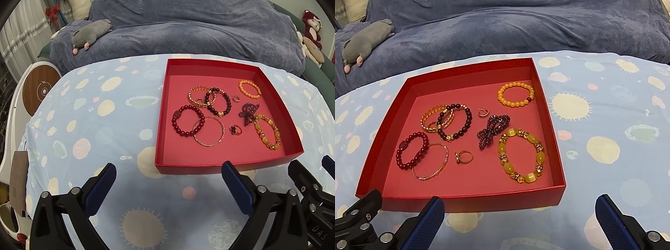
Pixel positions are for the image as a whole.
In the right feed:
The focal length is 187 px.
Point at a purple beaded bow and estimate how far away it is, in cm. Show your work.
Position in the image: (492, 128)
Opposite edges: (478, 142), (505, 114)
Size in pixels = sqrt((505 - 478)**2 + (142 - 114)**2) = 39 px
True size ~ 5.5 cm
Distance from the camera = focal length * true size / size in pixels = 187 * 5.5 / 39 = 26.4 cm
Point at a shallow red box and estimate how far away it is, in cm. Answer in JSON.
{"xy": [465, 203], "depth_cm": 16.5}
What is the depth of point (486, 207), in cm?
18.0
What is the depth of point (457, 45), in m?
0.72
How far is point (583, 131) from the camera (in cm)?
25.3
